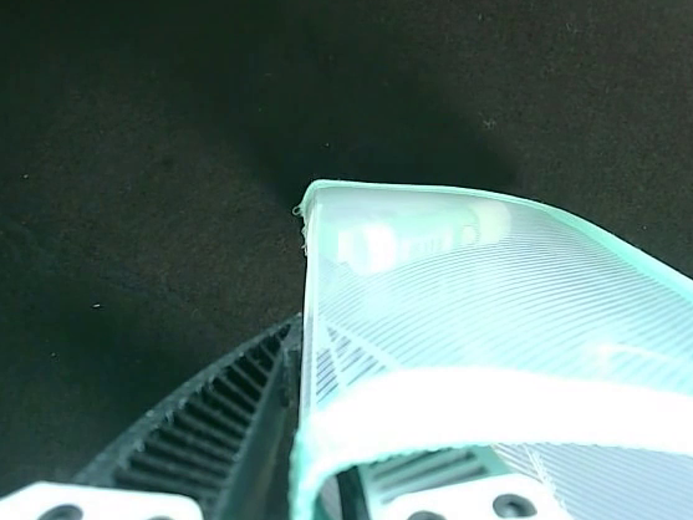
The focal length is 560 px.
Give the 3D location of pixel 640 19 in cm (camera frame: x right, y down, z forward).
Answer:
(10.4, -8.5, 19.9)

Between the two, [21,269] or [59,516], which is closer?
[59,516]

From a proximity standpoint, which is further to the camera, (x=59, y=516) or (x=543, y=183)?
(x=543, y=183)

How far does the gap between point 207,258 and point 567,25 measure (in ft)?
0.500

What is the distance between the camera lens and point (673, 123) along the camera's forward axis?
21.0 cm

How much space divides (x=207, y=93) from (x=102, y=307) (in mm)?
87

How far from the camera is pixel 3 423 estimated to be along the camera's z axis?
21.7 centimetres

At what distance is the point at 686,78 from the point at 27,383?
0.268 m

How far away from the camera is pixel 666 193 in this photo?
0.217 metres

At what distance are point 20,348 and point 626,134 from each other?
0.237 metres

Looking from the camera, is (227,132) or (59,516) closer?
(59,516)

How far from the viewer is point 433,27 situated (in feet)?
0.633

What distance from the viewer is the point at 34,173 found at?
0.194 metres

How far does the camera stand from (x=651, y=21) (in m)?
0.199

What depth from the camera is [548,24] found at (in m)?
0.196

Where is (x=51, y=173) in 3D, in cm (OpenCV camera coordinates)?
(-10.1, -3.0, 19.4)

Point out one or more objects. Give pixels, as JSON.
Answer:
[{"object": "pouch", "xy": [495, 315]}]

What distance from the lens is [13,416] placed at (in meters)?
0.217
